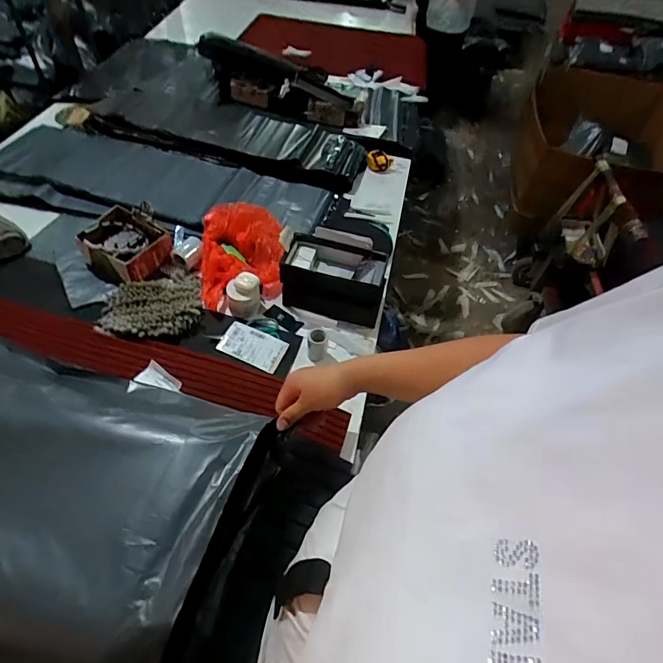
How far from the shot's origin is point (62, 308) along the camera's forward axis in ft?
3.205

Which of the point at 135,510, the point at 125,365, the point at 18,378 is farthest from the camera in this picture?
the point at 125,365

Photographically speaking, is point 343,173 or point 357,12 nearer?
point 343,173

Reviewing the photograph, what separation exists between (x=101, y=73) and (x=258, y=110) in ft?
2.169

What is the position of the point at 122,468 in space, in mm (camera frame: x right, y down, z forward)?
(-249, 162, 506)

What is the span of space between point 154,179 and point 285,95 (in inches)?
20.60

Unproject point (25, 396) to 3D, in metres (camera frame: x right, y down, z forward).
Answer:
(-0.410, 0.087, 0.568)

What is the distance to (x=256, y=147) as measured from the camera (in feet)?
4.131

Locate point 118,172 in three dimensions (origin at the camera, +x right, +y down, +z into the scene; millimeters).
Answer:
(-588, -440, 1164)

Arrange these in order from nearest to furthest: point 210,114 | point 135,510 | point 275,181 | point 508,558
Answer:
point 508,558 < point 135,510 < point 275,181 < point 210,114

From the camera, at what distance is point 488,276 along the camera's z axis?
215.0 centimetres

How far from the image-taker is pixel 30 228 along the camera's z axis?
4.047ft

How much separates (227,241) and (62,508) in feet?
2.170

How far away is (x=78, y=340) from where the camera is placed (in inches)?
30.87

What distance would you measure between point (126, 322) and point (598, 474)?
82.5 centimetres

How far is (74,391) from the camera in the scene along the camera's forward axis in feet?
1.923

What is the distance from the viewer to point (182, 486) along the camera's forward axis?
19.46 inches

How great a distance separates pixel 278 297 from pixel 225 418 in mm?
410

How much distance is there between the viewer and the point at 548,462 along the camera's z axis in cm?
20.7

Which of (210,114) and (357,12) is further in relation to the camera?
(357,12)

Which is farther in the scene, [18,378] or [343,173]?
[343,173]

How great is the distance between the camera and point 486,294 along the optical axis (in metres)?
2.092

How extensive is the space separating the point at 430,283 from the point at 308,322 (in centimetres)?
132.5
